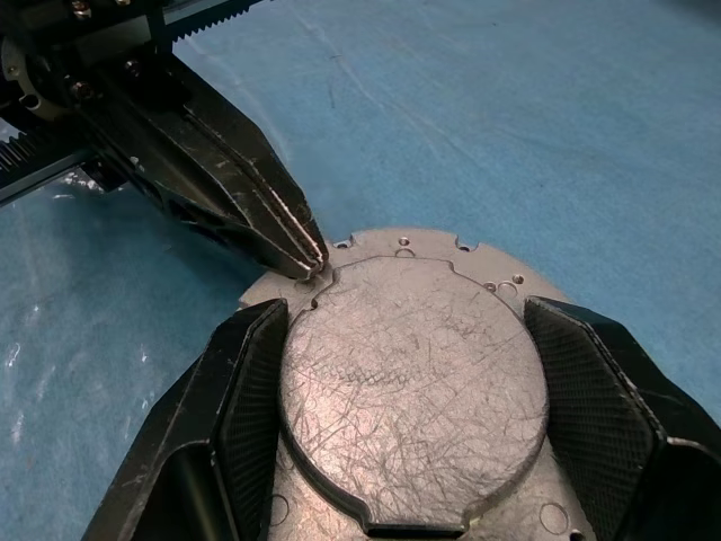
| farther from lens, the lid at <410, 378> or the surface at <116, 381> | The surface at <116, 381>. |
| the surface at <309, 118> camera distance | 8 inches. |
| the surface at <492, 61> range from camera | 10 inches. |
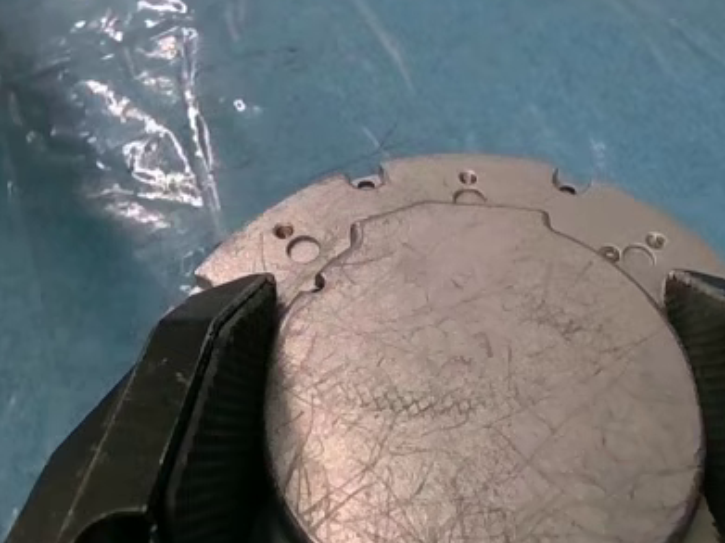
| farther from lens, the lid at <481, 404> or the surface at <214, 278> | The surface at <214, 278>. |
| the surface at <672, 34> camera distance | 7 inches. |
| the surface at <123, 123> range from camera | 8 inches. |
